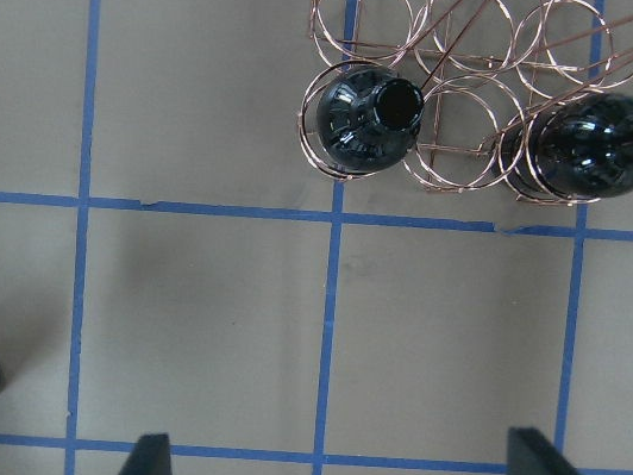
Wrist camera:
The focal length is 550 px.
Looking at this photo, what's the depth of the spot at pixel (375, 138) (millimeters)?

353 millimeters, roughly.

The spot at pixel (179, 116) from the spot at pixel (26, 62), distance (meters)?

They're about 0.152 meters apart.

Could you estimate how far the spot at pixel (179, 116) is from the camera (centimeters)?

Maybe 52.1 centimeters.

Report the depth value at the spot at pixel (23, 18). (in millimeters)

Roughly 509 millimeters.

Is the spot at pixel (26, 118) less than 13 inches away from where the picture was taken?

Nope

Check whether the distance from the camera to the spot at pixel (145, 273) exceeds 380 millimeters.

Yep

